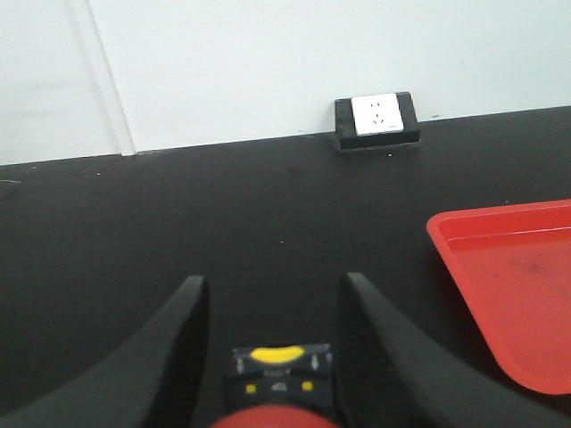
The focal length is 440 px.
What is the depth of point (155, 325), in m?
0.088
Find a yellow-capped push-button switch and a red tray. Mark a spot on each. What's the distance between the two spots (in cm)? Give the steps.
Yellow-capped push-button switch: pixel (270, 356), depth ≈ 10.4 cm
Red tray: pixel (506, 254), depth ≈ 54.1 cm
Offset across the image ≈ 28.3 cm
Depth offset = 54.1 - 10.4 = 43.7 cm
Straight-line distance = √(offset across the image² + depth offset²) = √(28.3² + 43.7²) = 52.1 cm
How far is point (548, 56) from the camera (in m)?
0.837
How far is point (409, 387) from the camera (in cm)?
6.9
